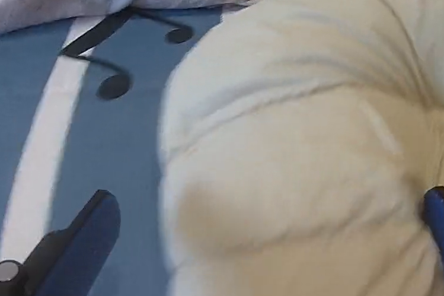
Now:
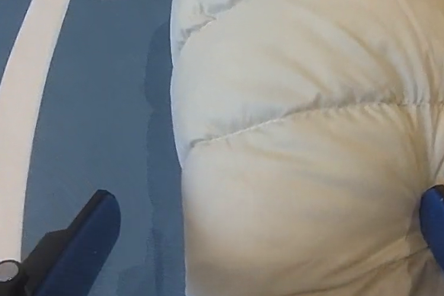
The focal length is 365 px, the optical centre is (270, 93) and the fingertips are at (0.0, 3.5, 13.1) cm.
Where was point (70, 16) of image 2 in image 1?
[76, 120]
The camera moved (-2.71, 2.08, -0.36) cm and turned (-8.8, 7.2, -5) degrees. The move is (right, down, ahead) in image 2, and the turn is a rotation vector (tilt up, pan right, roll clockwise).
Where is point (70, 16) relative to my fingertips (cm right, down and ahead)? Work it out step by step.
Match in image 1: (76, 120)
Lens distortion: large, but it has little effect on this depth
Without the rotation = (76, 120) rotated by (8.8, -7.2, 5) degrees = (12, 43)
Shift in x = 12 - 70 = -58 px
Pixels from centre = 12 - 270 = -258 px
Depth = (focal length * move right - pixels from centre * move ahead) / shift = (365 * (-2.71) - (-258) * (-0.36)) / (-58) = (-989.15 - 92.88) / (-58) = -1082.03 / (-58) = 18.7 cm
Right of the camera ~ -11.8 cm
Down from the camera ~ -4.4 cm
From the fingertips = (right, down, depth) - fingertips = (-11.8, -4.4, 18.7) - (0.0, 3.5, 13.1) = (-11.8, -7.9, 5.6) cm
Between the fingers? no
